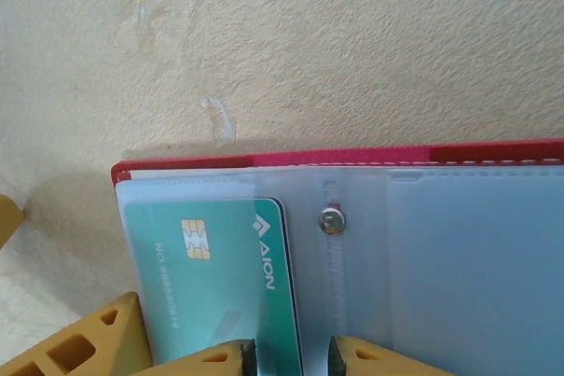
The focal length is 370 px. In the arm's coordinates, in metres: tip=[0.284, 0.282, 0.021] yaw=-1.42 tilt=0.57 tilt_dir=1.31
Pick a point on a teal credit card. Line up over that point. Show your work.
Teal credit card: at (211, 258)
Spot straight below the gripper: (295, 351)
Error right in the picture ≈ -0.024 m
Error up in the picture ≈ 0.023 m
Picture right, in the arm's axes = (cos(yaw), sin(yaw)) = (cos(-1.42), sin(-1.42)) = (0.150, -0.989)
Picture up, in the arm's axes = (-sin(yaw), cos(yaw)) = (0.989, 0.150)
Move = error right · picture right + error up · picture up = -0.024 · (0.150, -0.989) + 0.023 · (0.989, 0.150) = (0.019, 0.027) m
New position = tip + move = (0.284, 0.282) + (0.019, 0.027) = (0.303, 0.309) m
Length of the move = √(0.019² + 0.027²) = 0.033 m
Lined up already (within 0.02 m)? 0.033 ≥ 0.02, so no
